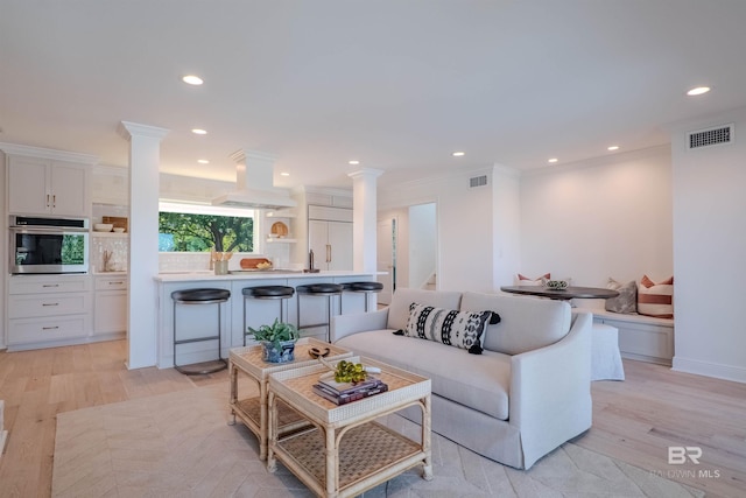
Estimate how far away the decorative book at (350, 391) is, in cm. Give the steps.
Edges: (317, 394), (388, 388)
Physical size ~ 33.7 cm
Size in the image = sqrt((388 - 317)**2 + (394 - 388)**2) = 71 px
Focal length ~ 380 px
Depth = focal length * physical size / size in the image = 380 * 33.7 / 71 = 180.4 cm
